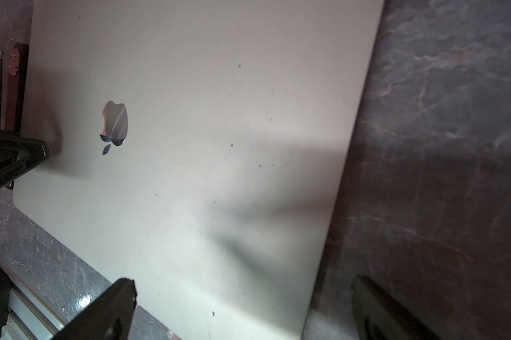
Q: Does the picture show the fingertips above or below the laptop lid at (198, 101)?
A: below
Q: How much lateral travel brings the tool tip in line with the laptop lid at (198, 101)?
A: left 24 millimetres
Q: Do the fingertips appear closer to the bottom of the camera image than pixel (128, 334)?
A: no
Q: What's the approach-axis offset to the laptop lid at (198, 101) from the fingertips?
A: 70 millimetres
